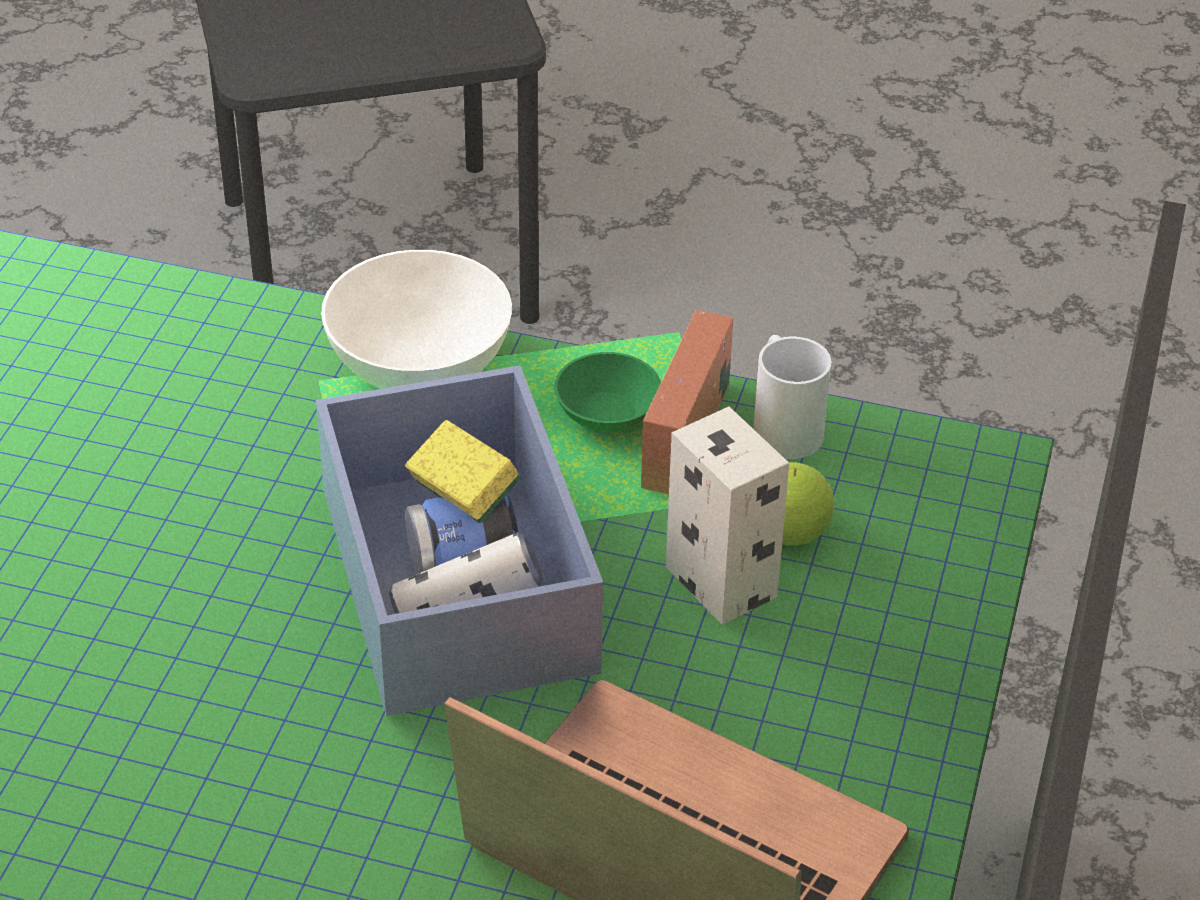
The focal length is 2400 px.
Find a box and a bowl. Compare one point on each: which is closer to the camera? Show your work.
Box: pixel (726, 514), depth ≈ 214.2 cm
Bowl: pixel (606, 390), depth ≈ 246.7 cm
Compare the depths: 214.2 < 246.7
Closer: box
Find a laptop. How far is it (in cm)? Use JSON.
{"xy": [646, 837], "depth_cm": 185.9}
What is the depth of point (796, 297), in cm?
355.5
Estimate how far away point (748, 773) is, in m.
2.091
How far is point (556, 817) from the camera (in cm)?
191.9
